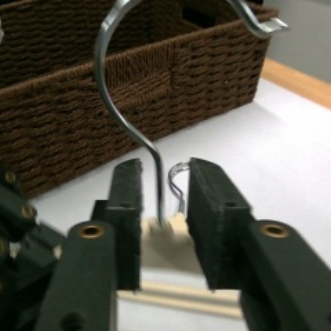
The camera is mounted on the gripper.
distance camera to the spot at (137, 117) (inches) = 12.5
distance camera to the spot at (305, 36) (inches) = 55.0
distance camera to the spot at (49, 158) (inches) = 11.0
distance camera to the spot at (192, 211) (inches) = 3.9
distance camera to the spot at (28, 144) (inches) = 10.2
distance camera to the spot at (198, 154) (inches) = 13.8
